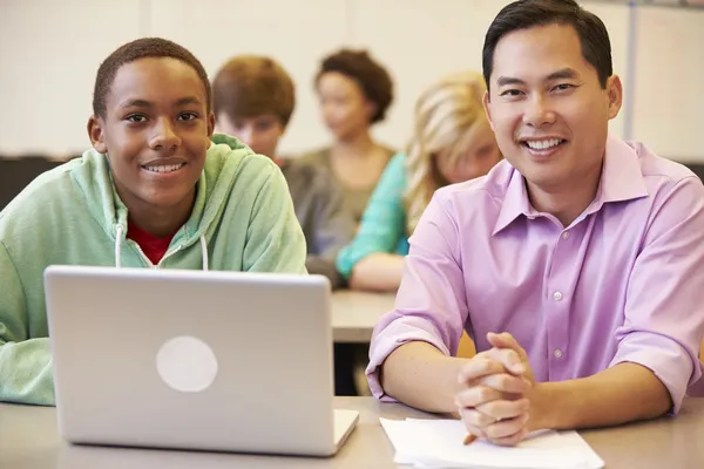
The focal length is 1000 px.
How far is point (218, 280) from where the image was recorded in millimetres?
1170

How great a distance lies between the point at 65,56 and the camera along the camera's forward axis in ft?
15.8

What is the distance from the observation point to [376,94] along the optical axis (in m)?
4.00

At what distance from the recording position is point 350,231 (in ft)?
12.0

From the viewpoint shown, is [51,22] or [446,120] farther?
[51,22]

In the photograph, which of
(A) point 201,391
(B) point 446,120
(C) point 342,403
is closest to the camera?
(A) point 201,391

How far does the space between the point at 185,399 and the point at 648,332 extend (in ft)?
2.38

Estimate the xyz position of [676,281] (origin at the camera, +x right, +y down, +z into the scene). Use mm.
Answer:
(502, 73, 1550)

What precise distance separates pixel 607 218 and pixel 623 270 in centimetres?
9

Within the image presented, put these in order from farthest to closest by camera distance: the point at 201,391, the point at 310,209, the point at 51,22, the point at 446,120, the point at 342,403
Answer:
the point at 51,22, the point at 310,209, the point at 446,120, the point at 342,403, the point at 201,391

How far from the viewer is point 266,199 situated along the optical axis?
5.81ft

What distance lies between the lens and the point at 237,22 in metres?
4.87

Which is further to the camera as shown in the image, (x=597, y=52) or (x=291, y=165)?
(x=291, y=165)

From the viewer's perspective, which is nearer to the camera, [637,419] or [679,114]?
[637,419]

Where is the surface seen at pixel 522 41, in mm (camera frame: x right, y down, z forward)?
(281, -318, 1648)

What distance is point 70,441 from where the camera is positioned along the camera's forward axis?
1312mm

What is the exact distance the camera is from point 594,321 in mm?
1667

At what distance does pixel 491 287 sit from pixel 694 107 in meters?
3.76

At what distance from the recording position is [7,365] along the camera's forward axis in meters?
1.54

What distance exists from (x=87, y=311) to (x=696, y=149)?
444 centimetres

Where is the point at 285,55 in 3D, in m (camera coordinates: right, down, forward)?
(-0.32, -0.87, 4.90)

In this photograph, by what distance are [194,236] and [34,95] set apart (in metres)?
3.44

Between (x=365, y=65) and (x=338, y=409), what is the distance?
2.75 meters
